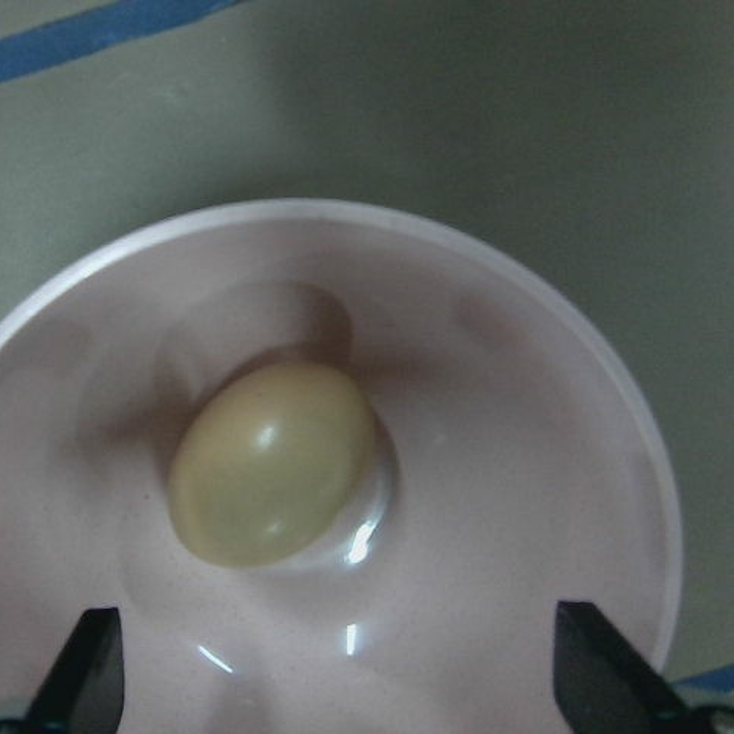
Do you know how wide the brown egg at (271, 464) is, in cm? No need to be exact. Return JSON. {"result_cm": 6}
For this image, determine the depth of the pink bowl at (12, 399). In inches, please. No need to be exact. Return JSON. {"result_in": 6}
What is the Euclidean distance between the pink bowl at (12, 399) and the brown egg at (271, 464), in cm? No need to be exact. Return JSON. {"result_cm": 6}
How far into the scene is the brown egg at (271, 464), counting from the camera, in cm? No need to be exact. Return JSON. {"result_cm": 16}
